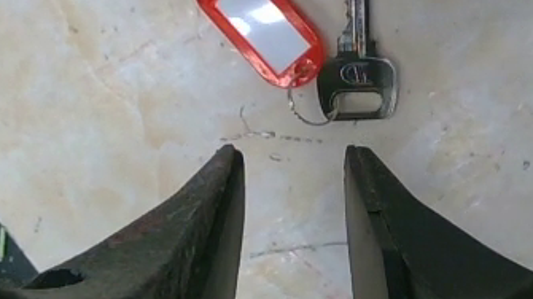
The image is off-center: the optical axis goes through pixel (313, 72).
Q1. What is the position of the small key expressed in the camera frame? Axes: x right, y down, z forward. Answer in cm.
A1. (1.3, 0.0, 19.1)

